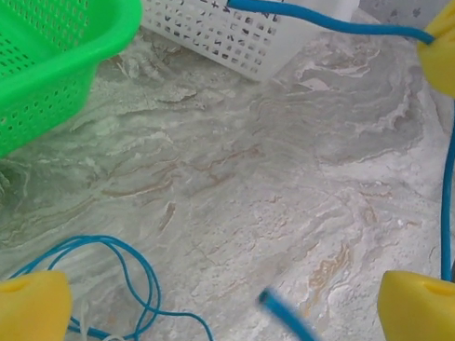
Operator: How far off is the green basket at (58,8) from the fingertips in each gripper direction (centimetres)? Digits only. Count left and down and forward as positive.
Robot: (+13.1, -5.2, +23.8)
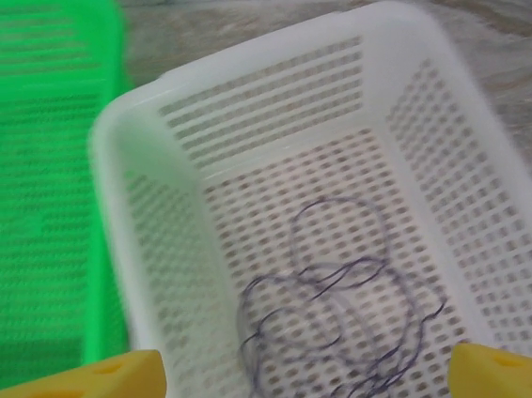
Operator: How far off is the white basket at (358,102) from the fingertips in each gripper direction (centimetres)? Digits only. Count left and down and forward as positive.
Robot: (-5.2, -3.0, +28.5)
